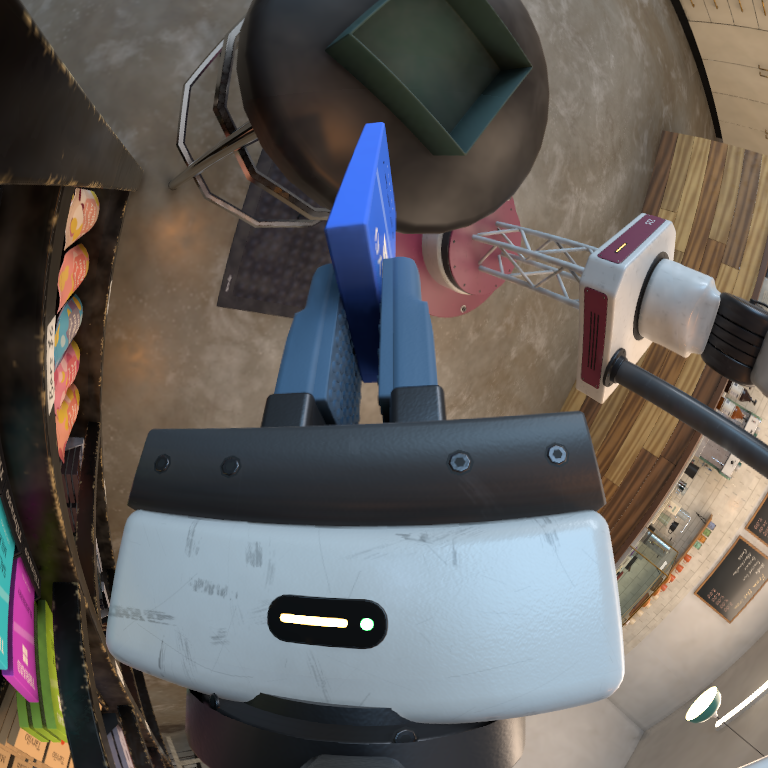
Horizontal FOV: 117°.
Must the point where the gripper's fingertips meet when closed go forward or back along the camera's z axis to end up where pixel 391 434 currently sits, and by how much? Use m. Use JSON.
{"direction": "back", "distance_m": 0.060}

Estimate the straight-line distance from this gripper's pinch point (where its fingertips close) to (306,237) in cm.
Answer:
89.4

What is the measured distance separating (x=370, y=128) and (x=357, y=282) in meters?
0.12

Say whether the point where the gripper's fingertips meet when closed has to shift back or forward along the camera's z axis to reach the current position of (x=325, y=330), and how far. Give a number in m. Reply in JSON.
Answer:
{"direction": "back", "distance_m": 0.032}

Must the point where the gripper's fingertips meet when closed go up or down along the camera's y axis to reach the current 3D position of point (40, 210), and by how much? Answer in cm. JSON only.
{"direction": "up", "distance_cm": 7.6}

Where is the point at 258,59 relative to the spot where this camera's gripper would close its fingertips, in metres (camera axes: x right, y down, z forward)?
(-0.086, -0.205, 0.060)

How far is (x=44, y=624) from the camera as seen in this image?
213mm

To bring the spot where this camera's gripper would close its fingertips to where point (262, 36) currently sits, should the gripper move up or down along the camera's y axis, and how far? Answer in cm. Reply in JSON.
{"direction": "up", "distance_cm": 22.1}

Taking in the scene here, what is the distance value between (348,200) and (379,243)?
1.8 cm

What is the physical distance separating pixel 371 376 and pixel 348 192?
6.0 centimetres

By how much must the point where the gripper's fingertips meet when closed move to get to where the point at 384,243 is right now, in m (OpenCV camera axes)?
(0.004, -0.021, -0.003)

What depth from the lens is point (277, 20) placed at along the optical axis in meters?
0.17

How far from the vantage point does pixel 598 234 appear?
5.477ft

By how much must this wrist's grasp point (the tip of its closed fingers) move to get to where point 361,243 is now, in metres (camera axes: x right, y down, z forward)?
(-0.002, -0.007, -0.040)

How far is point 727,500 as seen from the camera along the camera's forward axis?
112.95 inches

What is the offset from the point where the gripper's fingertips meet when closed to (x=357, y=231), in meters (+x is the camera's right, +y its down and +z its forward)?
(-0.002, -0.009, -0.043)

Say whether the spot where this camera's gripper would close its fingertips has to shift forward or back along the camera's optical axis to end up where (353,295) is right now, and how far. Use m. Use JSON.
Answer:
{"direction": "back", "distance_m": 0.028}

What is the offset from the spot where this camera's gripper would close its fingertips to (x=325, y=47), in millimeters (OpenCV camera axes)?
(-39, -217, 66)

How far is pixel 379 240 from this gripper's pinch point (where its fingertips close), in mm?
25

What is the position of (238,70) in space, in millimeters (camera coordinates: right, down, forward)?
(-118, -254, 214)
